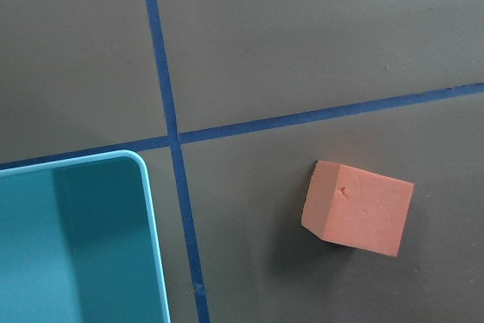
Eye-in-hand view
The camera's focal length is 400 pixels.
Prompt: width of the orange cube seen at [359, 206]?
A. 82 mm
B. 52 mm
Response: A

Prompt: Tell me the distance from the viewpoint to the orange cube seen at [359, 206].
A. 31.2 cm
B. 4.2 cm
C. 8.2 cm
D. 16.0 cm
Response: A

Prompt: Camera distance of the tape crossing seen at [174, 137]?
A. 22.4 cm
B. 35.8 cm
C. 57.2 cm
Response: B

